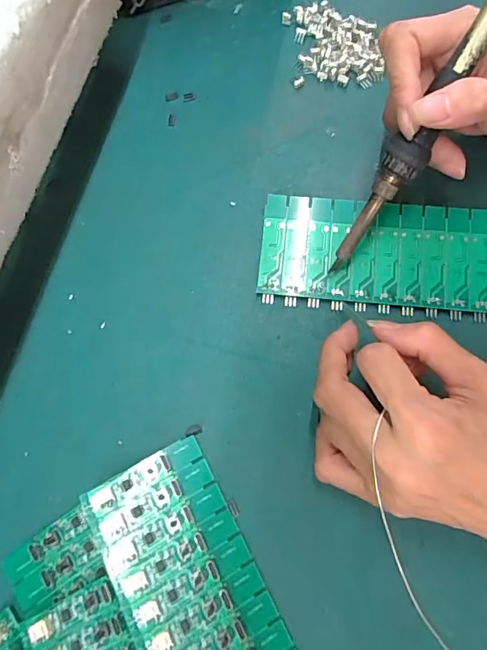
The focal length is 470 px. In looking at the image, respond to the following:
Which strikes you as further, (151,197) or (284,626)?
(151,197)

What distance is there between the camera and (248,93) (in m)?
0.32

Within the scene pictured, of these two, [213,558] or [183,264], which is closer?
[213,558]

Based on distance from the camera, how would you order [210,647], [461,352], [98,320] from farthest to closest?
[98,320]
[210,647]
[461,352]

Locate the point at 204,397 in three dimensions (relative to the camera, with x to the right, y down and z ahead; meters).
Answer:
(-0.020, 0.038, 0.276)

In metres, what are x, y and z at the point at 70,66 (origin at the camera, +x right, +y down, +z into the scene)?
(-0.096, -0.148, 0.254)

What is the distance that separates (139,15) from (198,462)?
1.070 feet

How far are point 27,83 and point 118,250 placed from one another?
0.11m

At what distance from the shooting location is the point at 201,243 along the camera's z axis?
0.30 meters

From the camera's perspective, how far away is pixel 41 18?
217mm

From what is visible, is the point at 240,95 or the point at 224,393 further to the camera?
the point at 240,95

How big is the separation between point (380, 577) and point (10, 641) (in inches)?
7.06

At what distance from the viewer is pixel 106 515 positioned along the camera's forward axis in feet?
0.84

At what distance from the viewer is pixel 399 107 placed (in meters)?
0.21

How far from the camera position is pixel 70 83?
0.846 ft

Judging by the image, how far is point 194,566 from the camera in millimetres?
251

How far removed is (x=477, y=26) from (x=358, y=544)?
25.6cm

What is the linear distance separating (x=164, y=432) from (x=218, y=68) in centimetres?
25.6

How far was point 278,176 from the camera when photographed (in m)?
0.30

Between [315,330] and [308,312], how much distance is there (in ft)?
0.04

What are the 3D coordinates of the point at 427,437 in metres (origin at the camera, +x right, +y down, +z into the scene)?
(0.076, 0.043, 0.191)

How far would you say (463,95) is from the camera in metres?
0.19

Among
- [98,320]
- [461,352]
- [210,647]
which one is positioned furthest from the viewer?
[98,320]
